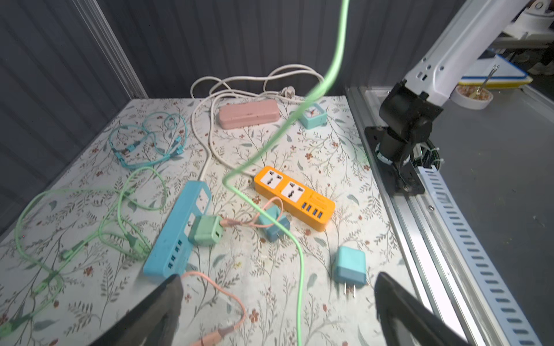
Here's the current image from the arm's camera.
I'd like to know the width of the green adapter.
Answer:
~0.051 meters
